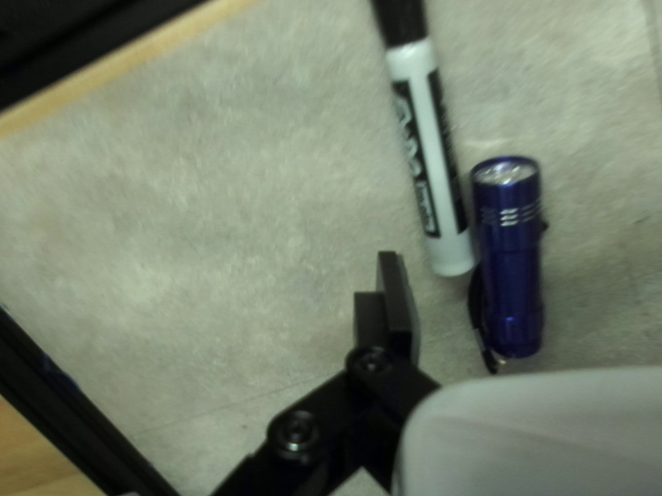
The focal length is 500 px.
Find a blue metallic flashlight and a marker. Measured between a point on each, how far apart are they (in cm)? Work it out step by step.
Blue metallic flashlight: pixel (504, 175), depth ≈ 18.4 cm
Marker: pixel (416, 89), depth ≈ 17.2 cm
Gap across the image ≈ 4.4 cm
Depth gap = 18.4 - 17.2 = 1.2 cm
Straight-line distance = sqrt(gap across the image^2 + depth gap^2) = sqrt(4.4^2 + 1.2^2) = 4.6 cm
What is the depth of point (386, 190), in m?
0.21
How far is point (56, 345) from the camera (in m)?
0.26
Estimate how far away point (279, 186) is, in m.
0.21
